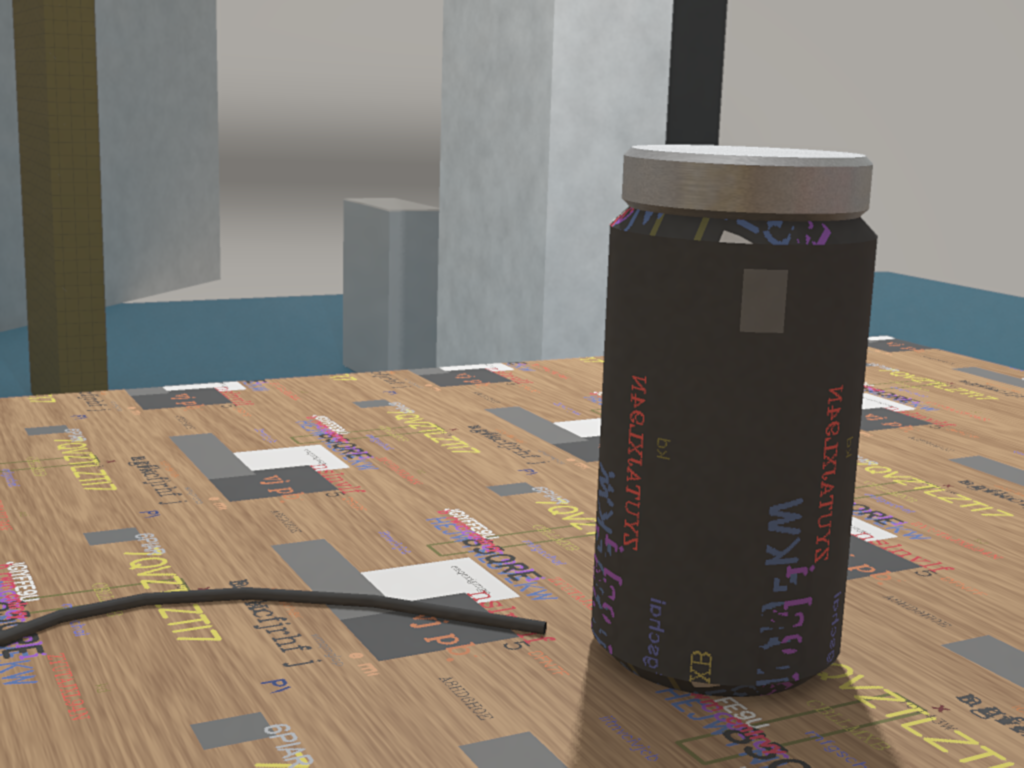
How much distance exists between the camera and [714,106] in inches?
135.38

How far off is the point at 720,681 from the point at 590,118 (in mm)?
1777

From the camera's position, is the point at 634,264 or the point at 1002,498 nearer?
the point at 634,264

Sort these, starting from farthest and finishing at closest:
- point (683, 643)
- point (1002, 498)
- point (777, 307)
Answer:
point (1002, 498)
point (683, 643)
point (777, 307)

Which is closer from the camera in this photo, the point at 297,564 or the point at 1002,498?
the point at 297,564

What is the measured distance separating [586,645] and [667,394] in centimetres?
8.6

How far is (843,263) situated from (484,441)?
28.5cm

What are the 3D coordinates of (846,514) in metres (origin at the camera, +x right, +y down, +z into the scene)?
(0.086, 0.034, 0.342)

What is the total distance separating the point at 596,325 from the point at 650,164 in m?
1.80

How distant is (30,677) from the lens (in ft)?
1.12

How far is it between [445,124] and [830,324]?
2.09m

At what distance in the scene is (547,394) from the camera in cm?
67.8

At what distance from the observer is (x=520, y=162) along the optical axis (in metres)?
2.11

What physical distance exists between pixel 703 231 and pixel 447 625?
0.460ft

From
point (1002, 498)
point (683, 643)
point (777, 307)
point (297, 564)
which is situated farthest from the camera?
point (1002, 498)

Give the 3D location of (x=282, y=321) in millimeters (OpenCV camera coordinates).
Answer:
(-795, -216, 4609)

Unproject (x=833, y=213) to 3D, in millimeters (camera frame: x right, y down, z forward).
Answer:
(77, -41, 317)

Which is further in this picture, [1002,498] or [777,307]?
[1002,498]

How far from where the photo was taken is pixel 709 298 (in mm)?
316

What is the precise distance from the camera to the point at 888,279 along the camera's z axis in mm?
6205

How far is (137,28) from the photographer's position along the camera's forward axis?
4.81m

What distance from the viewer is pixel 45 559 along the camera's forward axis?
0.42 meters

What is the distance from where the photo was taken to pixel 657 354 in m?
0.33
